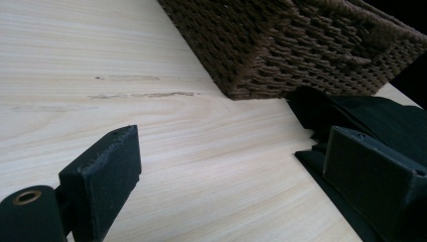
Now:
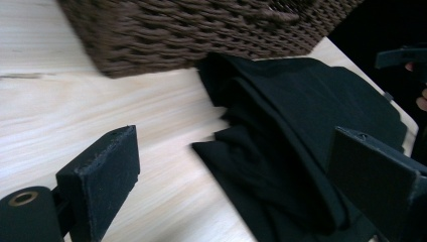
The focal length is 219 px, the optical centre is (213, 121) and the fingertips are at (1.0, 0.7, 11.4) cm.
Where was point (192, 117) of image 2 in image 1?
[291, 134]
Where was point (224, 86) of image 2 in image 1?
[319, 110]
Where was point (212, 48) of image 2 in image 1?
[302, 83]
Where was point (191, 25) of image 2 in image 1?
[294, 64]
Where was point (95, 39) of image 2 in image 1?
[228, 72]
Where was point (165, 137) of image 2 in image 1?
[276, 145]
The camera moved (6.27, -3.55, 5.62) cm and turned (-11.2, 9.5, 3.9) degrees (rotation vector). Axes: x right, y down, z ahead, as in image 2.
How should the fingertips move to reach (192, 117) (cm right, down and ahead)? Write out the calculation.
In image 1: (291, 134)
Lens distortion: small
With the camera's turn undone = (291, 134) rotated by (11.2, -9.5, -3.9) degrees = (252, 87)
Shift in x = 252 - 192 = 60 px
Pixels from centre = 252 - 213 = 39 px
Depth = (focal length * move right - pixels from centre * move ahead) / shift = (219 * 6.27 - 39 * 5.62) / 60 = (1373.13 - 219.18) / 60 = 1153.95 / 60 = 19.2 cm
Right of the camera = (x - centre x) * depth / focal length = (192 - 213) * 19.2 / 219 = -1.8 cm
Down from the camera = (y - centre y) * depth / focal length = (117 - 121) * 19.2 / 219 = -0.4 cm
Offset = (right, down, depth) - fingertips = (-1.8, -0.4, 19.2) - (1.0, 0.7, 11.4) = (-2.8, -1.1, 7.8) cm
Between the fingers? no
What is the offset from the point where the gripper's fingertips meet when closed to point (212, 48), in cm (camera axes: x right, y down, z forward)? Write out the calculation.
In image 1: (302, 83)
Lens distortion: small
With the camera's turn undone = (302, 83) rotated by (11.2, -9.5, -3.9) degrees = (261, 35)
Shift in x = 261 - 212 = 49 px
Pixels from centre = 261 - 213 = 48 px
Depth = (focal length * move right - pixels from centre * move ahead) / shift = (219 * 6.27 - 48 * 5.62) / 49 = (1373.13 - 269.76) / 49 = 1103.37 / 49 = 22.5 cm
Right of the camera = (x - centre x) * depth / focal length = (212 - 213) * 22.5 / 219 = -0.1 cm
Down from the camera = (y - centre y) * depth / focal length = (48 - 121) * 22.5 / 219 = -7.5 cm
Offset = (right, down, depth) - fingertips = (-0.1, -7.5, 22.5) - (1.0, 0.7, 11.4) = (-1.1, -8.2, 11.1) cm
Between the fingers? no
